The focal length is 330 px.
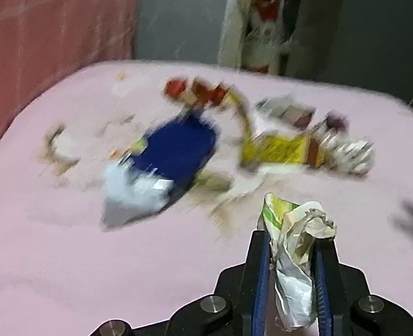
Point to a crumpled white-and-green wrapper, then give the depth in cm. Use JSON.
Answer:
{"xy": [297, 267], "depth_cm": 10.6}

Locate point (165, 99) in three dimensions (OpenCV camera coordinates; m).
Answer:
(-0.044, -0.070, 0.336)

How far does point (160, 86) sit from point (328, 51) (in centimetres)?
93.1

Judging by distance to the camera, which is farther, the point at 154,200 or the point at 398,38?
the point at 398,38

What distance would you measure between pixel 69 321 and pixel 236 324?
4.57 inches

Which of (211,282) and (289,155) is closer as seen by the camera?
(211,282)

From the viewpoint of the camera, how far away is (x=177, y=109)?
0.325m

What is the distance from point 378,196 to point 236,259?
0.125m

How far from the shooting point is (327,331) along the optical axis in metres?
0.067

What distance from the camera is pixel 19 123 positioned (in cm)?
28.6

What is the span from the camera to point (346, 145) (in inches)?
9.45

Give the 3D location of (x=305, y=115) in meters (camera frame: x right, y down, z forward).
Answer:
(0.093, -0.050, 0.300)

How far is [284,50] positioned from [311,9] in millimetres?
380

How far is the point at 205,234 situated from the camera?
0.188 metres

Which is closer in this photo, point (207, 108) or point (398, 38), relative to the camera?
point (207, 108)

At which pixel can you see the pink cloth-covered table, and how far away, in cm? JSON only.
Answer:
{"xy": [44, 251], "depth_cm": 17.5}

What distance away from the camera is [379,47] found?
1031 millimetres

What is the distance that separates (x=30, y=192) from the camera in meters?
0.209

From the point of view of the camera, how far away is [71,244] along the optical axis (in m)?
0.181
